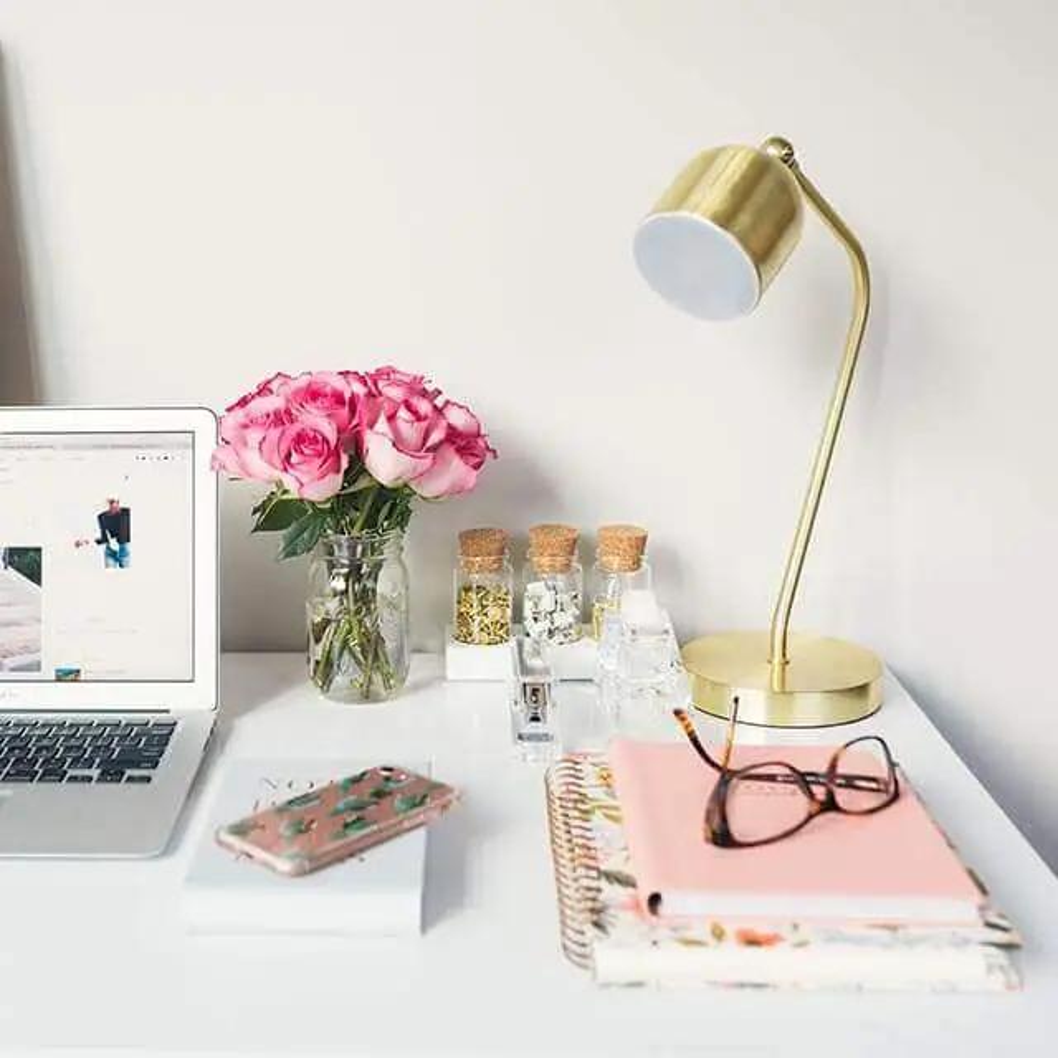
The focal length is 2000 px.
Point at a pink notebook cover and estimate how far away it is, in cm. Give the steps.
Position in the image: (792, 865)
Edges: (624, 812), (981, 895)
Size in the image = sqrt((981 - 624)**2 + (895 - 812)**2) = 367 px
True size ~ 20.6 cm
Distance = focal length * true size / size in the image = 2000 * 20.6 / 367 = 112.3 cm
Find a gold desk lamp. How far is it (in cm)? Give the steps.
Position in the image: (729, 281)
Edges: (729, 147), (799, 723)
Size in the image = sqrt((799 - 729)**2 + (723 - 147)**2) = 580 px
True size ~ 38.6 cm
Distance = focal length * true size / size in the image = 2000 * 38.6 / 580 = 133.1 cm
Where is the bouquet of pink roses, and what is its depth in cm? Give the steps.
Position in the image: (349, 486)
Edges: (346, 371), (359, 695)
Size in the image = sqrt((359 - 346)**2 + (695 - 371)**2) = 324 px
True size ~ 22.7 cm
Distance = focal length * true size / size in the image = 2000 * 22.7 / 324 = 140.1 cm
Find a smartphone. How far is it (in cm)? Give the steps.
Position in the image: (338, 819)
Edges: (223, 847), (452, 787)
Size in the image = sqrt((452 - 223)**2 + (847 - 787)**2) = 237 px
True size ~ 13.9 cm
Distance = focal length * true size / size in the image = 2000 * 13.9 / 237 = 117.3 cm
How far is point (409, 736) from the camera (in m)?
1.40
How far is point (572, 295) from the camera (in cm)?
153.2
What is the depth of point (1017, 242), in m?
1.52
